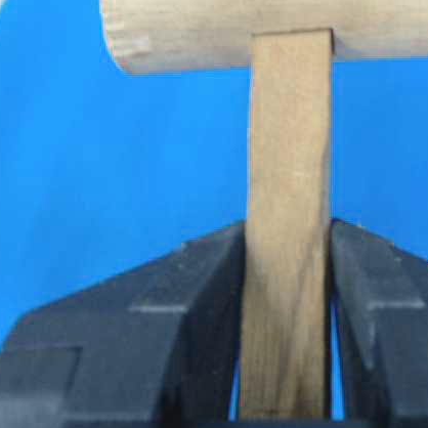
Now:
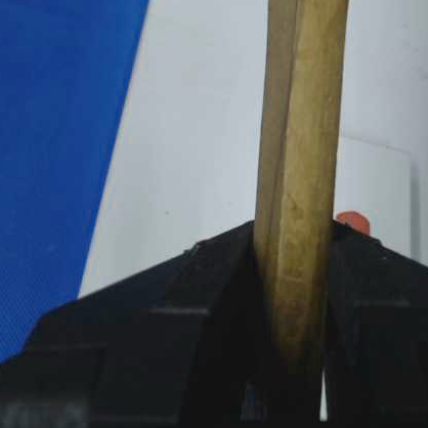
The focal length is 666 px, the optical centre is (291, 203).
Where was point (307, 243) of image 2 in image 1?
moved
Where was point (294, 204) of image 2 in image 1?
moved
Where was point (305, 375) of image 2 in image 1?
moved
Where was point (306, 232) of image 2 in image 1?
moved
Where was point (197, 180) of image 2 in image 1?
out of view
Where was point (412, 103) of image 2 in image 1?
out of view
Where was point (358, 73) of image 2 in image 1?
out of view
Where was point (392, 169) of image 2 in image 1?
out of view
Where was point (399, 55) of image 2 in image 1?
out of view
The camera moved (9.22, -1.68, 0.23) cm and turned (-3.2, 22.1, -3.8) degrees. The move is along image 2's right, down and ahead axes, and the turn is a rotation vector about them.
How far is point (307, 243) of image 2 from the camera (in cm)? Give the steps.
Same point in image 1: it moved, so can't triangulate
Depth by eye ≈ 12.2 cm
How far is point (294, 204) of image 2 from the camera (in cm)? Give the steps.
Same point in image 1: it moved, so can't triangulate
Depth by eye ≈ 12.1 cm
